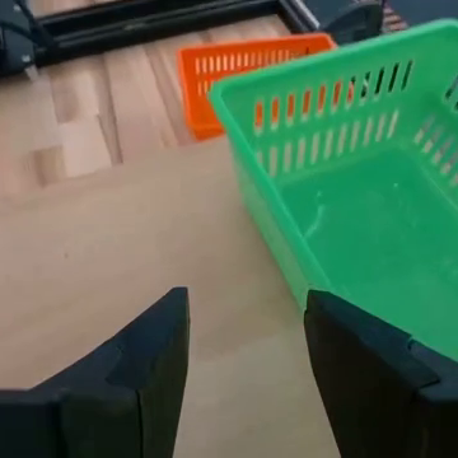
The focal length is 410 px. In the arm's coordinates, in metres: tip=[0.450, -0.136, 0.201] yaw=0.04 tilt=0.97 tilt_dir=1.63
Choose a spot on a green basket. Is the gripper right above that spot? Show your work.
Green basket: at (433, 182)
Spot straight below the gripper: (245, 371)
Error right in the picture ~ 0.096 m
Error up in the picture ~ 0.086 m
Picture right, in the arm's axes = (cos(yaw), sin(yaw)) = (cos(0.04), sin(0.04)) = (0.999, 0.040)
Picture up, in the arm's axes = (-sin(yaw), cos(yaw)) = (-0.040, 0.999)
Move = error right * picture right + error up * picture up = 0.096 * (0.999, 0.040) + 0.086 * (-0.040, 0.999) = (0.092, 0.090) m
Goal = tip + move = (0.450, -0.136) + (0.092, 0.090) = (0.542, -0.046) m
Length of the move = sqrt(0.092**2 + 0.090**2) = 0.129 m
Lined up (within 0.02 m)? 0.129 >= 0.02, so no
